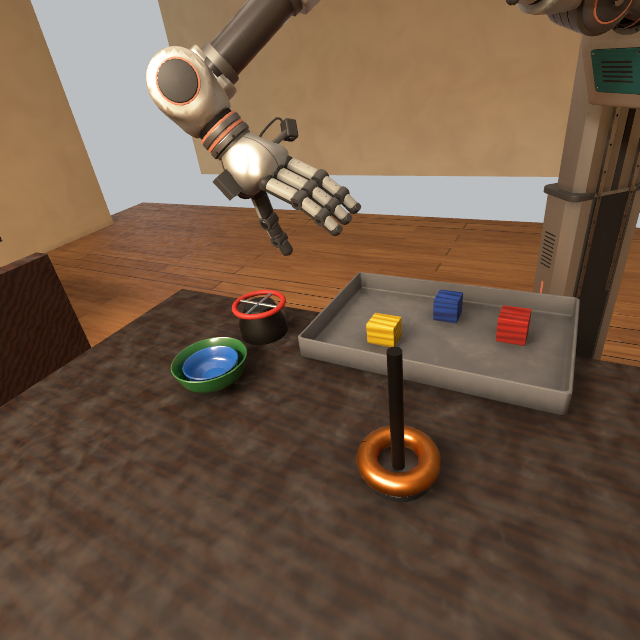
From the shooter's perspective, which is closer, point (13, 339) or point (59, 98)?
point (13, 339)

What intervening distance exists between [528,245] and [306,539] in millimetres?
2960

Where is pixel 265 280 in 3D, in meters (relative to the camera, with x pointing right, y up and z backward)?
(-0.378, 0.274, -3.036)

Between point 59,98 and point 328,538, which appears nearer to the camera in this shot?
point 328,538

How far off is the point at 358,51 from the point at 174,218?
258.4 centimetres

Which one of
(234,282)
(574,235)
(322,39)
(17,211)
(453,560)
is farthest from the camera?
(322,39)

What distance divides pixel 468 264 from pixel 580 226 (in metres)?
1.848

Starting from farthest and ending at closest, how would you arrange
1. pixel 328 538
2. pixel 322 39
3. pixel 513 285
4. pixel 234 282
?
1. pixel 322 39
2. pixel 234 282
3. pixel 513 285
4. pixel 328 538

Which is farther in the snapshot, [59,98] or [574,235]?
[59,98]

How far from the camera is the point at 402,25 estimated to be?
4245mm

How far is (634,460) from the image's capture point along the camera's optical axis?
62.0 cm

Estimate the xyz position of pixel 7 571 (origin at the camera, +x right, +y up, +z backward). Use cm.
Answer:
(-41.8, -33.7, -58.7)

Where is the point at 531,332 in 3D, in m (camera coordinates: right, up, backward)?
(0.433, -0.026, -0.896)

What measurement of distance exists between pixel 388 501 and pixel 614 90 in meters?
0.847

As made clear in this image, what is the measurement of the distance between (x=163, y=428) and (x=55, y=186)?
423.3 centimetres

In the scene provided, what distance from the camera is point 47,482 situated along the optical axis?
71.2cm

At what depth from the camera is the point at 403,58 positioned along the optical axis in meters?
4.386

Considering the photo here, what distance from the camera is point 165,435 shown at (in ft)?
2.536

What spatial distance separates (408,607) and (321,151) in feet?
17.617

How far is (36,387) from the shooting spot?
3.100ft

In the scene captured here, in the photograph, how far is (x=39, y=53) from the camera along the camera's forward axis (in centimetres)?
381.1

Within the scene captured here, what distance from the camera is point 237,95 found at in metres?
5.462

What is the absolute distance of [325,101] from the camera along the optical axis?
4.978m
